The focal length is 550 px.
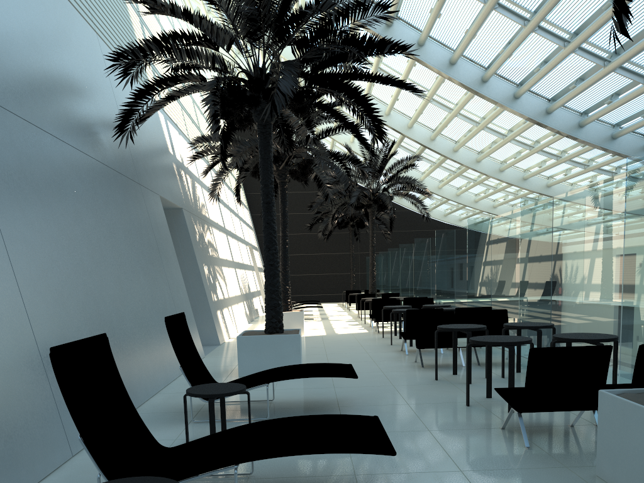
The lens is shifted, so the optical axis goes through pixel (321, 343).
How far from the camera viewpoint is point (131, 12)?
41.0ft

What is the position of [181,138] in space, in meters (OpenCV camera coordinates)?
(-3.83, -5.59, 14.96)

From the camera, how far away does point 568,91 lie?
13.9 metres

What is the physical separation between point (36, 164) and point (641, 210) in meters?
6.25

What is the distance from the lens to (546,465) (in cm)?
431

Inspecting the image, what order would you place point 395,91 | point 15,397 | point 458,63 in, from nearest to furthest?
point 15,397, point 458,63, point 395,91

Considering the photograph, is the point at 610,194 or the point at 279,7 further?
the point at 279,7

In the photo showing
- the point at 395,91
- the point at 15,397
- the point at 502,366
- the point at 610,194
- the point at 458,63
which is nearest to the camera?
the point at 15,397

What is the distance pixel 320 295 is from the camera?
33.7 metres

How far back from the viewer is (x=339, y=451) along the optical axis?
332 cm

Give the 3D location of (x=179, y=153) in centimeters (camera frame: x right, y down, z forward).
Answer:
(-366, -489, 1409)

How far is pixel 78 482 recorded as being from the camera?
4.24 m

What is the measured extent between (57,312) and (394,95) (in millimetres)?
16031

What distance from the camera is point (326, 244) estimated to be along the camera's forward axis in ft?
109

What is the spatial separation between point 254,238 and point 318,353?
21250mm

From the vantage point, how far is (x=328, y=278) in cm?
3358

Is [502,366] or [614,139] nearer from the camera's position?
[502,366]

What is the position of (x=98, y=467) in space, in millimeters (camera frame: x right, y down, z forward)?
(-1343, 745, 3294)

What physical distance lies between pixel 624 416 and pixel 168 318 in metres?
4.35

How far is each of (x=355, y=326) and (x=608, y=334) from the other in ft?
35.5

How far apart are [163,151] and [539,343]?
903 centimetres

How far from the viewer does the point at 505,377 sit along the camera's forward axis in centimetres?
796

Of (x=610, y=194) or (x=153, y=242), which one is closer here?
(x=610, y=194)
